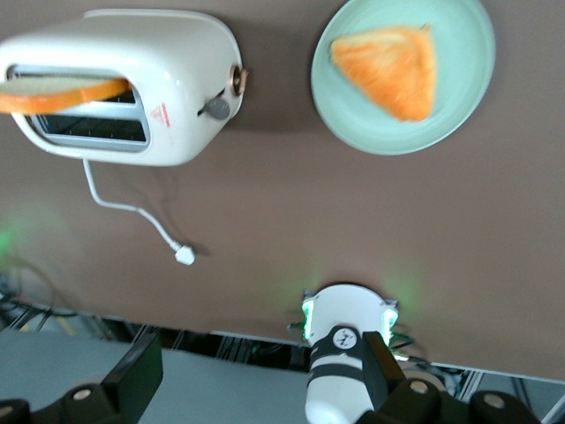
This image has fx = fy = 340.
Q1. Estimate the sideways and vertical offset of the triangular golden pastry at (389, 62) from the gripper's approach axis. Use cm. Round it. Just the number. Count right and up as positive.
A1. 12, 19

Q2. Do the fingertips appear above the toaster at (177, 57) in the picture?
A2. no

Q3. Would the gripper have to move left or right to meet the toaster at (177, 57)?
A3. left

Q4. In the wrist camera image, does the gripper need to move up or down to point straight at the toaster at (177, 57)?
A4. up

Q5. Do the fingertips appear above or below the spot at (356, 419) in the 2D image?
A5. above

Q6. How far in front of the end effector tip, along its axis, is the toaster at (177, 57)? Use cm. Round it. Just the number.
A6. 19

